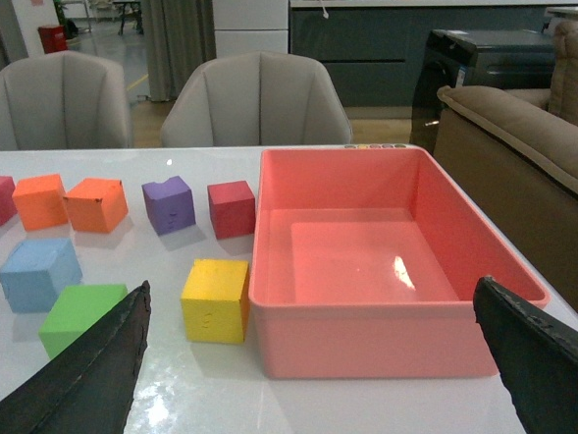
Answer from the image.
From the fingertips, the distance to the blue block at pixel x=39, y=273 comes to 40.7 cm.
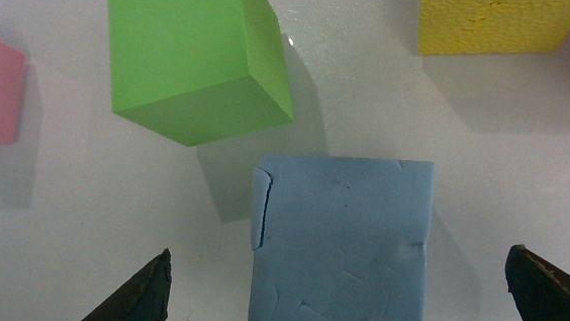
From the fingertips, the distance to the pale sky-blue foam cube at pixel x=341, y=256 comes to 2.6 cm.
